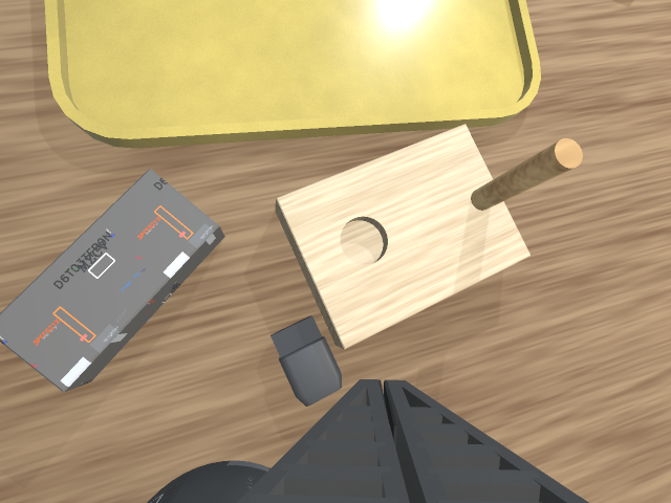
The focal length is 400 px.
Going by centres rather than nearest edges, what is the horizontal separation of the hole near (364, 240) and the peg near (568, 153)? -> Roughly 0.065 m.
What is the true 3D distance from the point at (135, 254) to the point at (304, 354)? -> Roughly 0.085 m.
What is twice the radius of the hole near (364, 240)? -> Roughly 0.023 m.
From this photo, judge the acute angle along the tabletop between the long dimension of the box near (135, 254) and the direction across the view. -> Roughly 51 degrees.
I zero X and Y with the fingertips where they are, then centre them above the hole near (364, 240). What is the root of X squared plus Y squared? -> Roughly 0.056 m.
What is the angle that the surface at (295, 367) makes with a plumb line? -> Roughly 88 degrees.
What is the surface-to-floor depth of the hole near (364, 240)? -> Roughly 0.008 m.
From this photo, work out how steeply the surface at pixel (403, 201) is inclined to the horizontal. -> Roughly 0 degrees.
